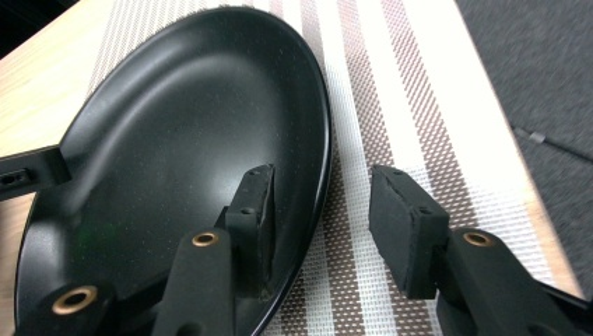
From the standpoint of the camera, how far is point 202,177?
0.169 meters

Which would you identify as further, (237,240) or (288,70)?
(288,70)

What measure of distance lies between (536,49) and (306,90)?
3.154 ft

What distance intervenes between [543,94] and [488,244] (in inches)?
35.69

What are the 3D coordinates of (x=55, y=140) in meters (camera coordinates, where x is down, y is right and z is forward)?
(-0.026, -0.231, 0.289)

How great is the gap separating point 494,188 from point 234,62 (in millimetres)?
146

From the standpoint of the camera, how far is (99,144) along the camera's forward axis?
0.219 meters

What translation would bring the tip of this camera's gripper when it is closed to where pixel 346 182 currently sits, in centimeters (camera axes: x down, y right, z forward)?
(0.0, 1.3, 1.9)

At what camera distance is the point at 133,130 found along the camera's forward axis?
0.704 ft

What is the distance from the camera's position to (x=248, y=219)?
69 millimetres

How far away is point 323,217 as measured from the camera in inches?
5.17

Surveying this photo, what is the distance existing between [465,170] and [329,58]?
8.9cm

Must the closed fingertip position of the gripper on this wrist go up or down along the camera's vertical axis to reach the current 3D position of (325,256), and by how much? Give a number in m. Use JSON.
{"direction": "down", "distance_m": 0.030}

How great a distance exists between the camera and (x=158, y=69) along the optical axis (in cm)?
21.0

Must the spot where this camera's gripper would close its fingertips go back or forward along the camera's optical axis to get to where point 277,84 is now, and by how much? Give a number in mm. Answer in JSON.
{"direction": "forward", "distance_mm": 38}

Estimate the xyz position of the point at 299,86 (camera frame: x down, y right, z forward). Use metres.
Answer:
(-0.033, 0.002, 0.122)

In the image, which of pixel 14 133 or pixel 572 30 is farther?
pixel 572 30

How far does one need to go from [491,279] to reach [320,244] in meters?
0.076

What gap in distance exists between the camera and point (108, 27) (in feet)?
1.067

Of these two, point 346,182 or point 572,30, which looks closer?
point 346,182

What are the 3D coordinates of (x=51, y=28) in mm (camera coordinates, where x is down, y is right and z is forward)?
(-197, -347, 428)

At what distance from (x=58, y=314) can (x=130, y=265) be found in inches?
5.25

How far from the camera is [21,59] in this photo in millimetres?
443

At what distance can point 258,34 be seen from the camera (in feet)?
0.533

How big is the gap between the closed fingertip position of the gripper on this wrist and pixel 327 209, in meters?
0.023

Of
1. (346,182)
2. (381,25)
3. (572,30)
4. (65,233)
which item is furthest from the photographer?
(572,30)

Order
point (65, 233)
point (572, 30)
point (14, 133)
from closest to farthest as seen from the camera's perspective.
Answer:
point (65, 233)
point (14, 133)
point (572, 30)
